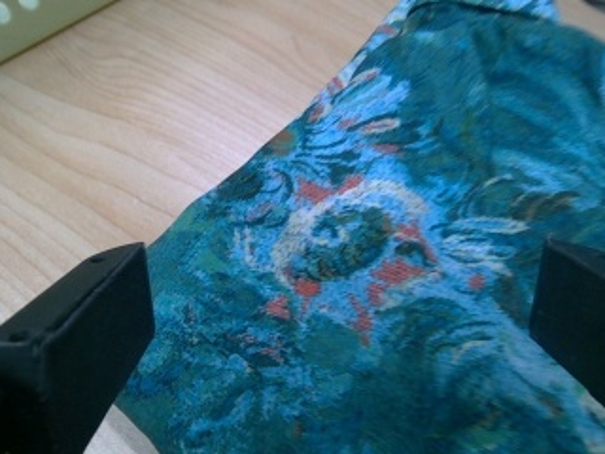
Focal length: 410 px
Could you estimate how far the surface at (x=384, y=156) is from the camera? 14.9 cm
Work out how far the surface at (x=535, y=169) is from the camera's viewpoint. 14.8 cm
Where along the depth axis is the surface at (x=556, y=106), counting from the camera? 15.3 cm
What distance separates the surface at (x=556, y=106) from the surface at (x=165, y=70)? 17.6 cm
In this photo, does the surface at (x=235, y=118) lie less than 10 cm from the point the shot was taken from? nope
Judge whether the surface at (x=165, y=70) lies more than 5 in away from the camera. yep
